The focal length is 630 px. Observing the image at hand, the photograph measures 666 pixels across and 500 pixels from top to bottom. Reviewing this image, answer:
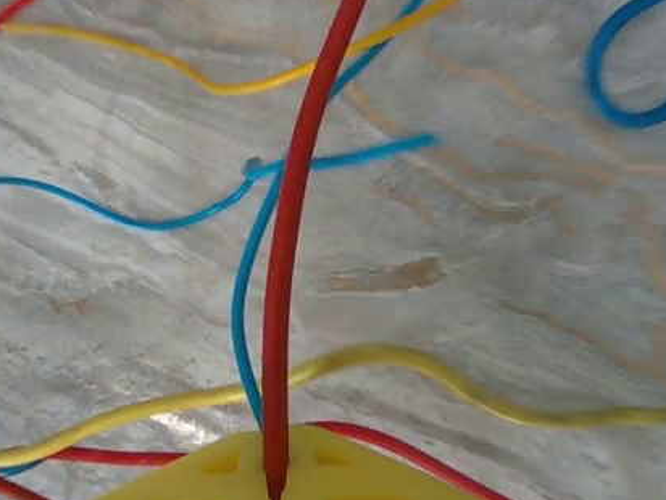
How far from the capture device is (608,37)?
4.77 inches

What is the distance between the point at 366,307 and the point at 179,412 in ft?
0.17

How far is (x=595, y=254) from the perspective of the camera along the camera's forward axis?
12.6cm

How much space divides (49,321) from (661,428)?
0.457ft

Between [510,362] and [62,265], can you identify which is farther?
[62,265]

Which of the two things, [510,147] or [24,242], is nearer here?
[510,147]

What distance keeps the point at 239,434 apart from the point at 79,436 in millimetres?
86

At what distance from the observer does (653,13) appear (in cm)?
11.9

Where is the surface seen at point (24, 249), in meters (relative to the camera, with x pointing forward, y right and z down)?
(0.157, -0.080, 0.000)

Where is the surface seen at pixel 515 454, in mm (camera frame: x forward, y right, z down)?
(133, 36, 41)

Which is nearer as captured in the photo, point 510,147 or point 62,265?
point 510,147

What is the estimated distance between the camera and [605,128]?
123 mm

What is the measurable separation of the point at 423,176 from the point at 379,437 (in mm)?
57

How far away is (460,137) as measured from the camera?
12.9 cm

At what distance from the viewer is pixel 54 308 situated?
0.513ft

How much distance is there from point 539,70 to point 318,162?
0.05 metres

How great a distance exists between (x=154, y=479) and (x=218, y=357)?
0.234 ft

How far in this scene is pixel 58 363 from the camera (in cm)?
15.8

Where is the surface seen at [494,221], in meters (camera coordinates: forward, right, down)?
(0.129, 0.032, -0.006)

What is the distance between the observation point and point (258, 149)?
0.14 m

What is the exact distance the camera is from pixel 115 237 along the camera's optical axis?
150 millimetres
